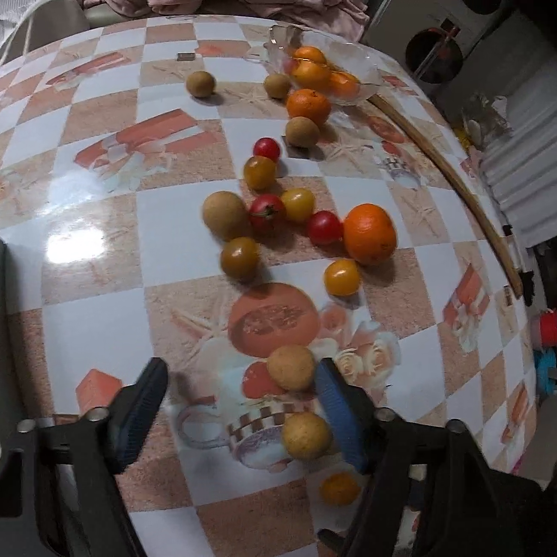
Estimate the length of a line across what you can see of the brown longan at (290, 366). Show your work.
Real size ≈ 2.3 cm
Opposite edges: (290, 345), (290, 392)
Apparent size = 392 − 345 = 47 px
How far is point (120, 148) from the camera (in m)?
0.155
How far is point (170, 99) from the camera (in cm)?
17.5
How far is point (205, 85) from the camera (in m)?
0.165
